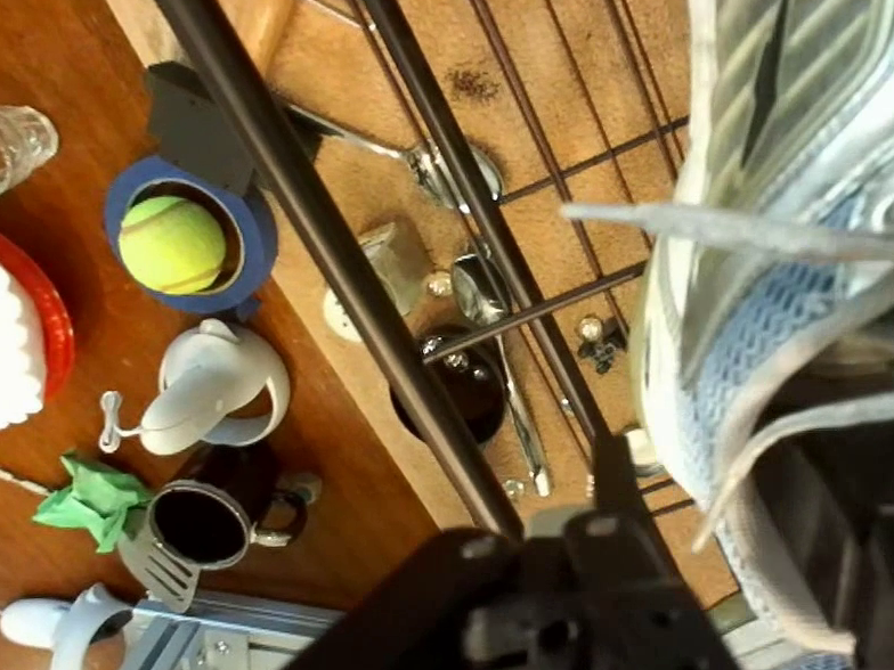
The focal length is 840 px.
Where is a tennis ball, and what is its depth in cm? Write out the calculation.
Location: (172, 238)
Edge pixels: (161, 292), (182, 199)
Apparent size = √((182 - 161)² + (292 - 199)²) = 95 px
Physical size ≈ 6.1 cm
Depth = focal length × physical size / apparent size = 840 × 6.1 / 95 = 53.9 cm
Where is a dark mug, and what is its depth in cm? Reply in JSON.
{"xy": [218, 506], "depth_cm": 60.8}
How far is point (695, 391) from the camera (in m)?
0.148
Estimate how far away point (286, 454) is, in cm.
65.2
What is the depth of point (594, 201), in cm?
53.8
